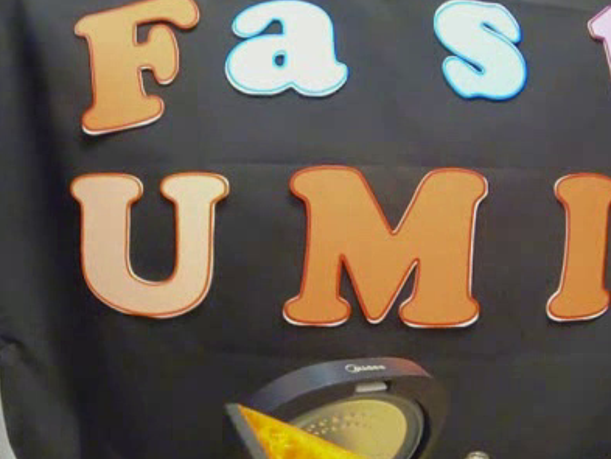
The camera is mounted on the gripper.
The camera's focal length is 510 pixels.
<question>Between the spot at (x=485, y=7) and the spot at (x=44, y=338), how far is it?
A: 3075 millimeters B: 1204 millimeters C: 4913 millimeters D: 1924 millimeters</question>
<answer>B</answer>
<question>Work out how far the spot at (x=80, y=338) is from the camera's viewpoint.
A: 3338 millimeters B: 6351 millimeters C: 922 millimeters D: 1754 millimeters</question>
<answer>C</answer>
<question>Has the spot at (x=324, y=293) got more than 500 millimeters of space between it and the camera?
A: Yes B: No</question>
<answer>A</answer>
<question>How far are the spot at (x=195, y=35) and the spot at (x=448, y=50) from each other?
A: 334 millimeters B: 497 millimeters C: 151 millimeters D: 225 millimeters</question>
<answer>B</answer>
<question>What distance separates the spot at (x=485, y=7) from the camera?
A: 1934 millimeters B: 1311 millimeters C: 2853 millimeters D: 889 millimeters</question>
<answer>D</answer>
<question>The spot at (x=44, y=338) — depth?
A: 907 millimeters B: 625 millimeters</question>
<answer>A</answer>
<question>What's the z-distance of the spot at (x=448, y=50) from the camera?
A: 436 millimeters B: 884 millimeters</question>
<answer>B</answer>
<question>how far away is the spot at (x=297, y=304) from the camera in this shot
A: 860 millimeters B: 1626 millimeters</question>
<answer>A</answer>
